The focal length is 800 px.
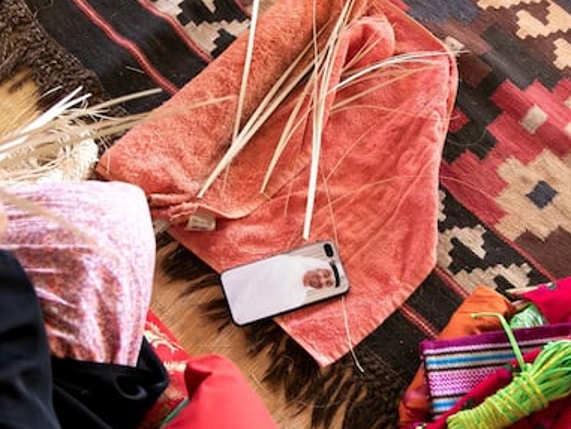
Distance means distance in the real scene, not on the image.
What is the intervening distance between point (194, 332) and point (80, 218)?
0.40 m

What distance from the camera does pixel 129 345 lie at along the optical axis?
1.05 metres

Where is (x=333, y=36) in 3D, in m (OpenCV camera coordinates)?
(0.09, -0.33, 1.53)

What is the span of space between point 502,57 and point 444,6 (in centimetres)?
17

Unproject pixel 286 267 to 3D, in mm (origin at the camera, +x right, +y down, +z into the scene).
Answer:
(3, 96, 1434)

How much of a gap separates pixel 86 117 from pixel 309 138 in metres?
0.43

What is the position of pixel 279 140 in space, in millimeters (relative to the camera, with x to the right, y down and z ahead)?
(-11, -139, 1524)

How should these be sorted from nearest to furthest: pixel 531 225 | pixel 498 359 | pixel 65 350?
pixel 65 350 < pixel 498 359 < pixel 531 225

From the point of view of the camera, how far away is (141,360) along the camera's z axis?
1092 millimetres

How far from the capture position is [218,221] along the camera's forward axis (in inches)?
57.6

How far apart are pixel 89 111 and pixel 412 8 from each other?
713 mm

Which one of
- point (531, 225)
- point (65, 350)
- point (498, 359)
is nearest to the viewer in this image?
point (65, 350)

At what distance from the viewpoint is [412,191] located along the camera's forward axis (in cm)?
148

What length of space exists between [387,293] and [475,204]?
262mm

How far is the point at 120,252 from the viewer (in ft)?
3.50

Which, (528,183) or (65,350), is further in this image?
(528,183)

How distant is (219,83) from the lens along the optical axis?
1.53 metres

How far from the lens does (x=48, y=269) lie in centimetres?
102

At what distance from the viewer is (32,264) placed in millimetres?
1027

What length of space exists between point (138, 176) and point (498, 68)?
2.47ft

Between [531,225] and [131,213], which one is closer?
[131,213]

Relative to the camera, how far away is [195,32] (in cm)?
166

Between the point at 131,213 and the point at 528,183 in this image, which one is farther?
the point at 528,183
